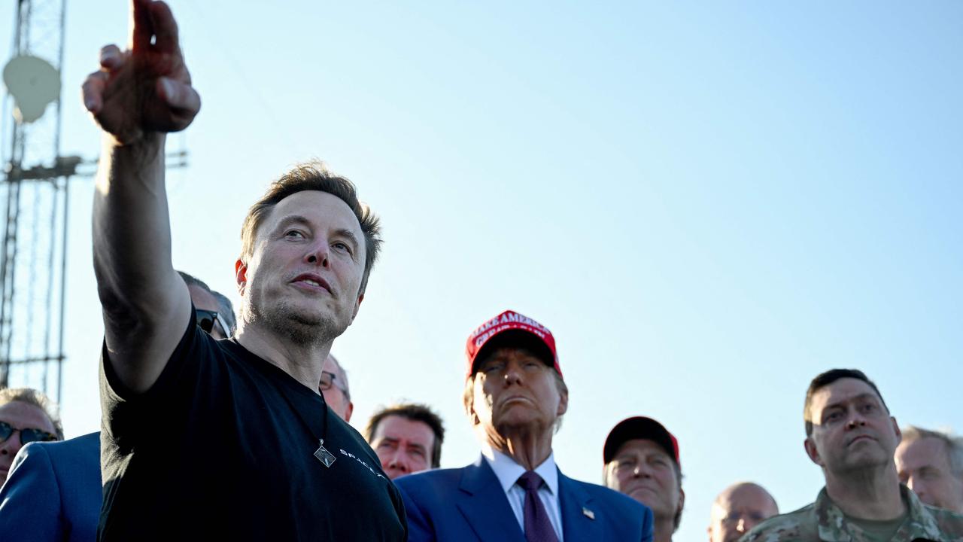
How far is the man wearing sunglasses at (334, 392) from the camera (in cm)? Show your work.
Opposite edges: (332, 355), (345, 421)
True span ≈ 36.4 cm
Span in pixels = √((345 - 332)² + (421 - 355)²) = 67 px
Focal length ≈ 1060 px
Depth = focal length · true span / span in pixels = 1060 · 36.4 / 67 = 575.9 cm
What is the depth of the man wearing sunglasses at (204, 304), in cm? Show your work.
Opposite edges: (178, 271), (231, 336)
True span ≈ 32.6 cm
Span in pixels = √((231 - 178)² + (336 - 271)²) = 84 px
Depth = focal length · true span / span in pixels = 1060 · 32.6 / 84 = 411.4 cm
